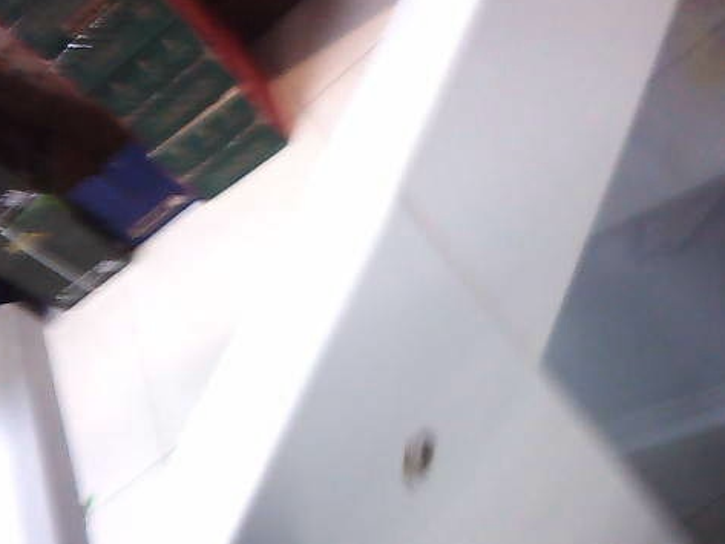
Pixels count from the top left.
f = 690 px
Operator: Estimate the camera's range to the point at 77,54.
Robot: ~4.0 feet.
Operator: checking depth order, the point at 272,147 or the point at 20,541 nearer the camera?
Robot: The point at 20,541.
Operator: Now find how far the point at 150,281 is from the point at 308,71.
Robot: ~1.9 feet.
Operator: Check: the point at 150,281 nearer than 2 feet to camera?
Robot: No.
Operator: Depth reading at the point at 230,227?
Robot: ~4.7 feet.
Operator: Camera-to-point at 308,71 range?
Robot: ~5.2 feet.
